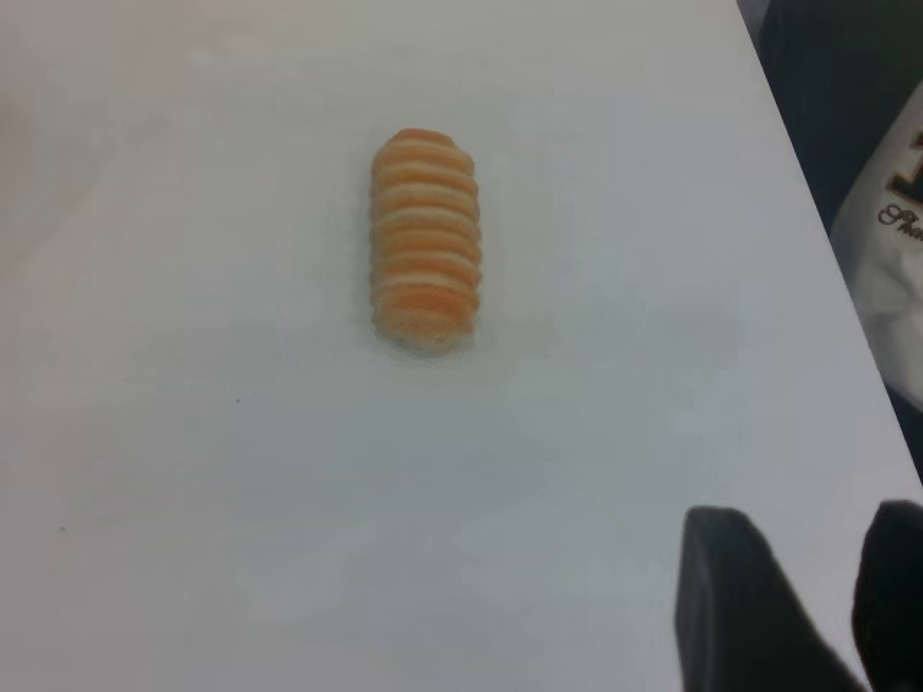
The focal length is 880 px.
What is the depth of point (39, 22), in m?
0.610
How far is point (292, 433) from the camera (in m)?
0.458
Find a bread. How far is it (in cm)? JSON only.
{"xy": [424, 191], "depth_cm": 49.4}
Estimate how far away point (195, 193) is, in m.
0.538
